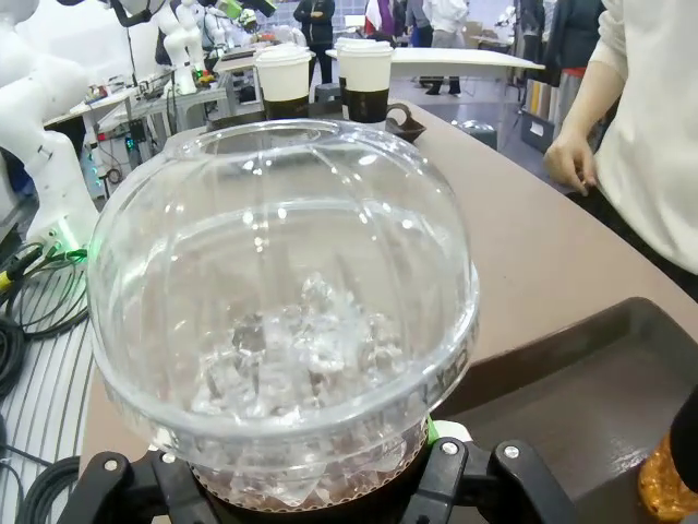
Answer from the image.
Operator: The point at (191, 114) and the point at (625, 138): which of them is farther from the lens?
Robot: the point at (191, 114)
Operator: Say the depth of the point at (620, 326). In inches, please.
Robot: approx. 11.0 in
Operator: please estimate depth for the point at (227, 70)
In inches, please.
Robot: approx. 78.7 in
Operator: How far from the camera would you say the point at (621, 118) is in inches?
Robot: approx. 18.3 in
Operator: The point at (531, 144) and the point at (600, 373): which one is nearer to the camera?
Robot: the point at (600, 373)
